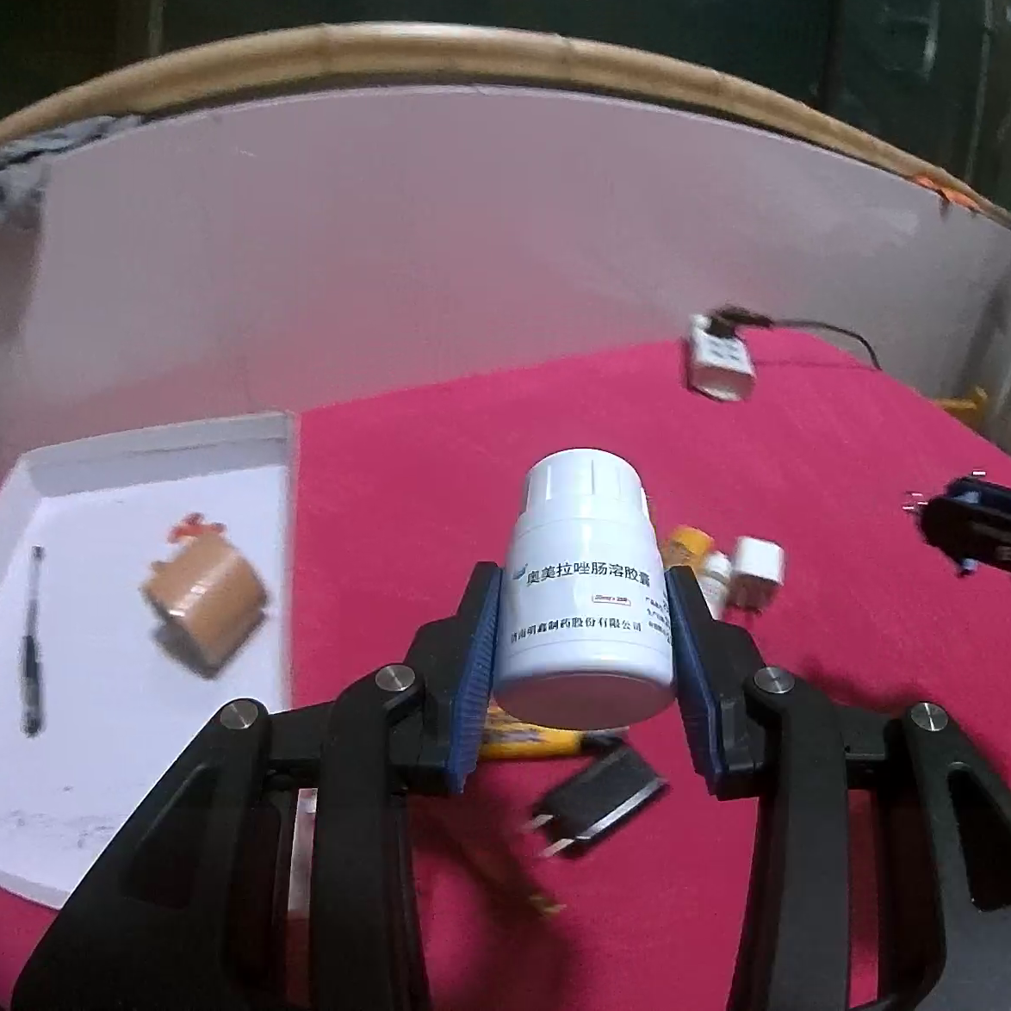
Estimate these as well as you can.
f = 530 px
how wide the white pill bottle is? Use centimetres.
Measured across, the white pill bottle comes to 3.2 cm.
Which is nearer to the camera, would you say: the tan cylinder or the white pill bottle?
Of the tan cylinder and the white pill bottle, the camera is closer to the white pill bottle.
